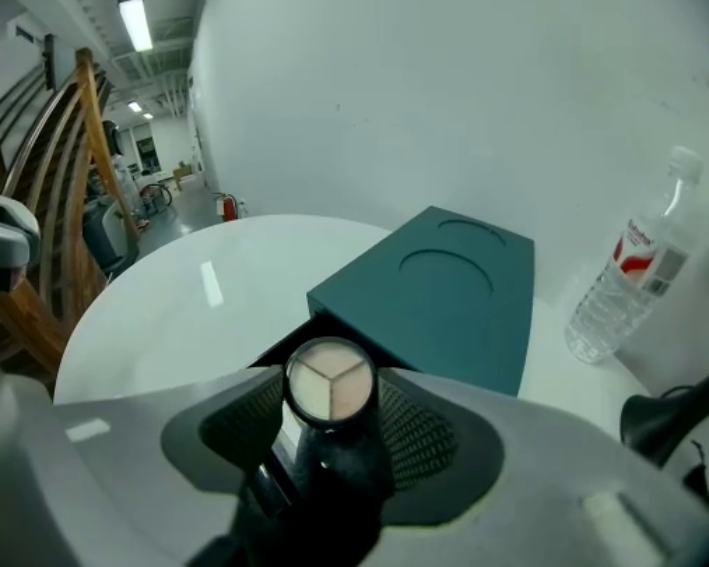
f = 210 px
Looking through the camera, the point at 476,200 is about 260 mm away.
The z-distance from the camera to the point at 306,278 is 277 mm.
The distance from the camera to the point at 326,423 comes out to 106 mm.
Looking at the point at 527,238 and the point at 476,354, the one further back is the point at 527,238.
